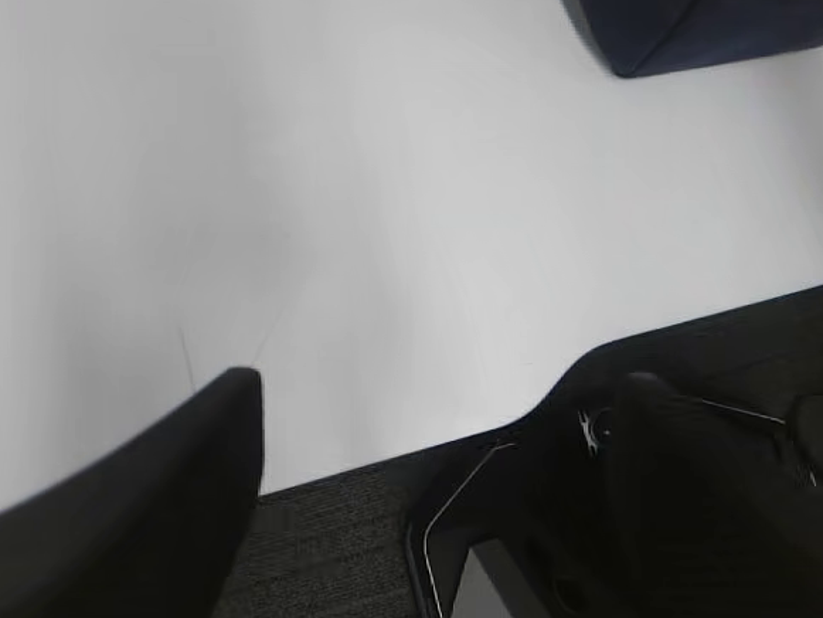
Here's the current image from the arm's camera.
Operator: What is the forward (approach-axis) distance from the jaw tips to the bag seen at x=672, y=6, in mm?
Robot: Something like 252mm.
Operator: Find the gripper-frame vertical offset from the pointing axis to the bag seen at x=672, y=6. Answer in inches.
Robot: It's 2.6in up.
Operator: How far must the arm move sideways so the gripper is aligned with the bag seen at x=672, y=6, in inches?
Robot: Probably 4.3in to the right.
